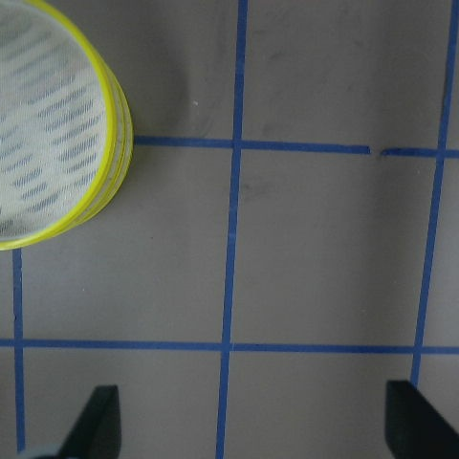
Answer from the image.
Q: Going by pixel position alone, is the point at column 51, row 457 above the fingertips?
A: no
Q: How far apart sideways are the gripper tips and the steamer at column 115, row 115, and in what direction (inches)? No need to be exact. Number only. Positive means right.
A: -4
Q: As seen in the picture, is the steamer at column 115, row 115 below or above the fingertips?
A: above
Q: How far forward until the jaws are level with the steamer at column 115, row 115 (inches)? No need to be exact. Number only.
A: 9
